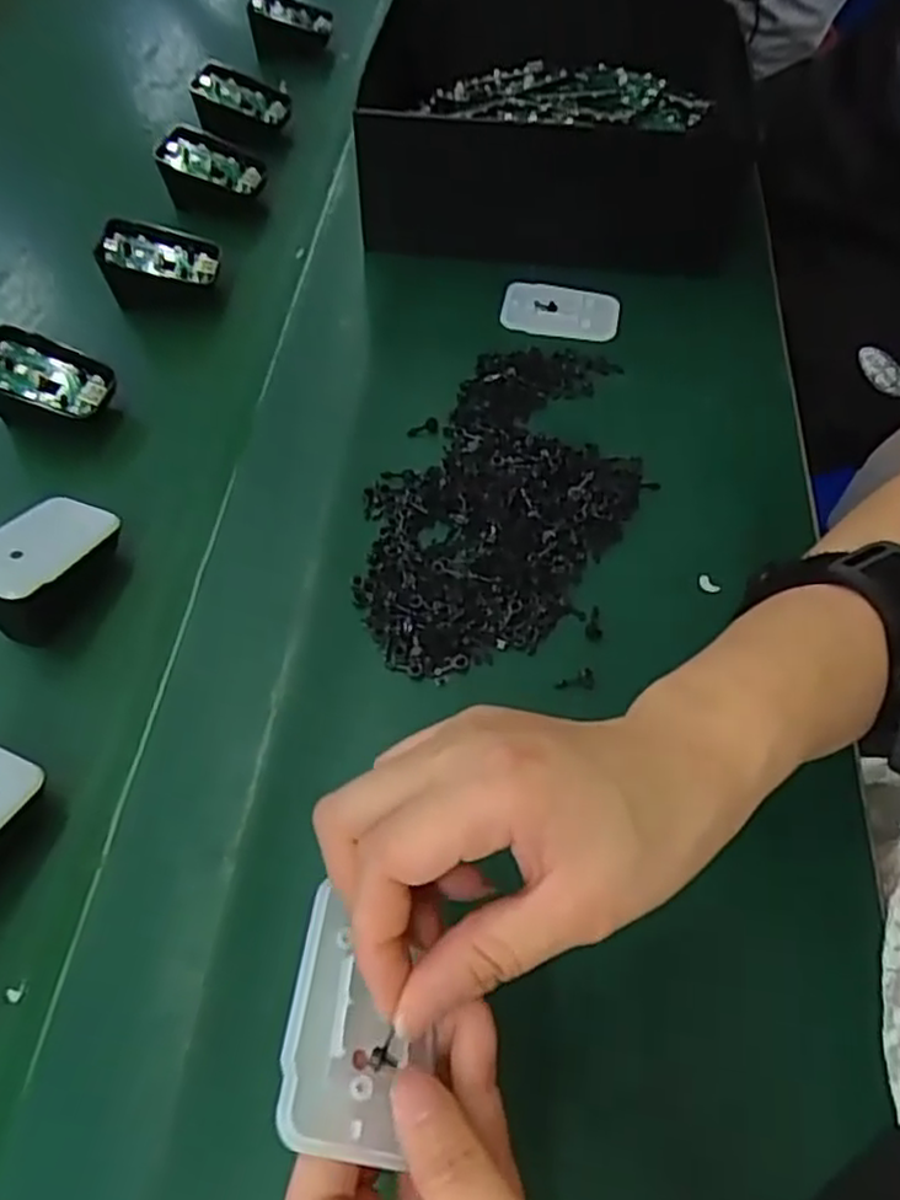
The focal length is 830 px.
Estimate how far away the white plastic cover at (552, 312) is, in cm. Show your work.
Endpoints: (502, 303), (619, 320)
Actual span ≈ 7.3 cm
Span in pixels = √((619 - 502)² + (320 - 303)²) = 118 px
Distance from the camera = focal length · actual span / span in pixels = 830 · 7.3 / 118 = 51.3 cm
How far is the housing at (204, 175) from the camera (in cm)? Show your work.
Endpoints: (156, 166), (265, 167)
Actual span ≈ 7.4 cm
Span in pixels = √((265 - 156)² + (167 - 166)²) = 109 px
Distance from the camera = focal length · actual span / span in pixels = 830 · 7.4 / 109 = 56.3 cm
